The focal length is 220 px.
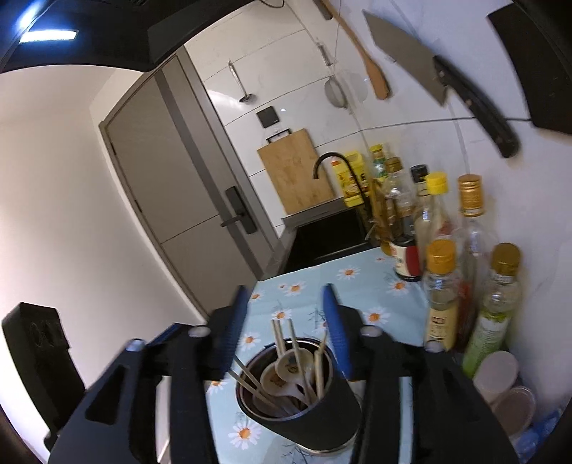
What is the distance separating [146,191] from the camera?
4.138ft

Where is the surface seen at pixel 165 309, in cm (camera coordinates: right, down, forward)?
(-88.0, 53.7, 140.3)

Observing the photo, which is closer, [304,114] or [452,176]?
[452,176]

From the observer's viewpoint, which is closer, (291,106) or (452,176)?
(452,176)

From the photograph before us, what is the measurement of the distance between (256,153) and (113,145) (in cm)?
114.9

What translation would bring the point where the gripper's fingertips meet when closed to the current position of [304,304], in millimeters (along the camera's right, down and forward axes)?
(51, 130, 398)

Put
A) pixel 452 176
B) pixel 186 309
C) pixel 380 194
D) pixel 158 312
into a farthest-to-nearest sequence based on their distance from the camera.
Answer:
pixel 186 309, pixel 158 312, pixel 380 194, pixel 452 176

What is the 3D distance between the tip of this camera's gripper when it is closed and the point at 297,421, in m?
0.12

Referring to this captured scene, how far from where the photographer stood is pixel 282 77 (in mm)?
836

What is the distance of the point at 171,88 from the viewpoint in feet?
3.07

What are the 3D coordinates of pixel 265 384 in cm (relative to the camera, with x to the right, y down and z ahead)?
(-1.9, 15.7, 19.4)

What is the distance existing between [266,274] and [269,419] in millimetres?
628

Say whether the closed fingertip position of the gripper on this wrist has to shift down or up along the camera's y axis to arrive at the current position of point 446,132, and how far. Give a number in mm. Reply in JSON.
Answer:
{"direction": "up", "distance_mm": 181}

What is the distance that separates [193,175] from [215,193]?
173 mm

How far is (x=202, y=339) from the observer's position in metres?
0.07

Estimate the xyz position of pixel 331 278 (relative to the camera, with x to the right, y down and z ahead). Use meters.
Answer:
(0.130, 0.112, 0.573)

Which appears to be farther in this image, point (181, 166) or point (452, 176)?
point (181, 166)

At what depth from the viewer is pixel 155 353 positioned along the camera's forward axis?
7.1 centimetres

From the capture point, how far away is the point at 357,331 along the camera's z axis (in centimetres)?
8.1

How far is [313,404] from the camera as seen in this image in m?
0.14

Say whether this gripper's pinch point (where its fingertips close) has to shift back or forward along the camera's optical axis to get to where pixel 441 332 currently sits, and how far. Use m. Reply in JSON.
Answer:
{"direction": "forward", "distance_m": 0.075}

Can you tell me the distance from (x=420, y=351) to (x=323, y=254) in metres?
1.04

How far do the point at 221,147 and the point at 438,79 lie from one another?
1.08 m

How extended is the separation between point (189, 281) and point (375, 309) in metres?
1.45

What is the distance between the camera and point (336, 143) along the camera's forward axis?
3.090 ft

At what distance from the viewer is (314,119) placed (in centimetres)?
90.8

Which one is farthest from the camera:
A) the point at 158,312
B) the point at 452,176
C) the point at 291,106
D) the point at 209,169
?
the point at 158,312
